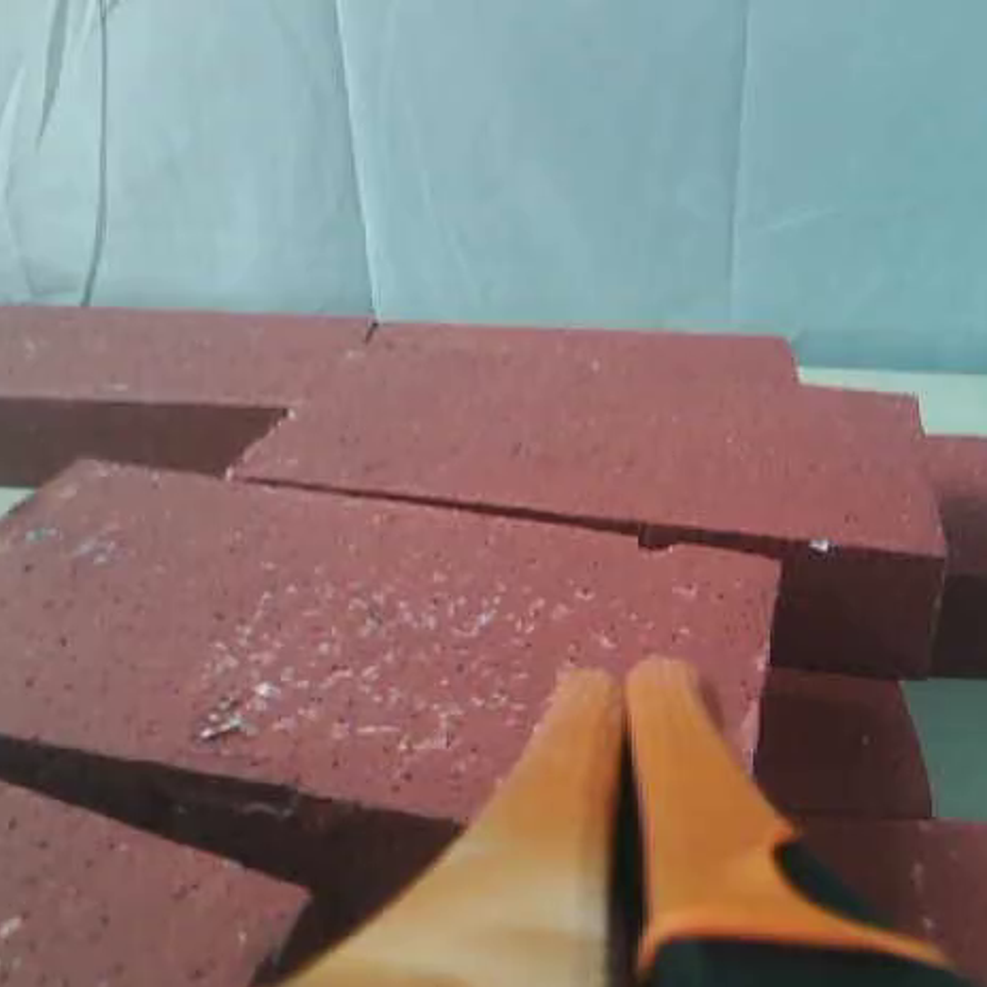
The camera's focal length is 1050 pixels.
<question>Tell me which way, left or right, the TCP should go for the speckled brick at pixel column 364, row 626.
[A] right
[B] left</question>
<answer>B</answer>
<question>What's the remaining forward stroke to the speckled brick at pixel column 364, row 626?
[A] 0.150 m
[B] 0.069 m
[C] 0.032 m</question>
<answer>A</answer>
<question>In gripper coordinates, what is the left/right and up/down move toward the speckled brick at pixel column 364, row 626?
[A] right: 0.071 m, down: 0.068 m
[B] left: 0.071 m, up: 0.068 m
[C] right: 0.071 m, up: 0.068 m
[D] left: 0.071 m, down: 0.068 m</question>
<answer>D</answer>
